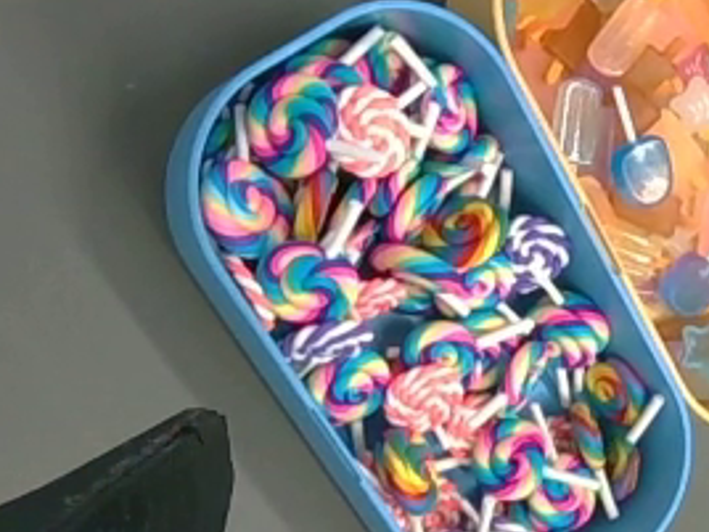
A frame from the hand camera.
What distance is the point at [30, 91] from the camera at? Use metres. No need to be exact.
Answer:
0.29m
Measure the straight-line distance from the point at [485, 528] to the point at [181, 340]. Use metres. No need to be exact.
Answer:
0.11m
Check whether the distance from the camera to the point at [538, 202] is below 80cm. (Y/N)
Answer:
Y
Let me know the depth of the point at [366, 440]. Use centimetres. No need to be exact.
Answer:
32cm
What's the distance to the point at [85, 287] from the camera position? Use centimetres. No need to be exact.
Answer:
30cm
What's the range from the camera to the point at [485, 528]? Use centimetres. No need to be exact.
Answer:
32cm
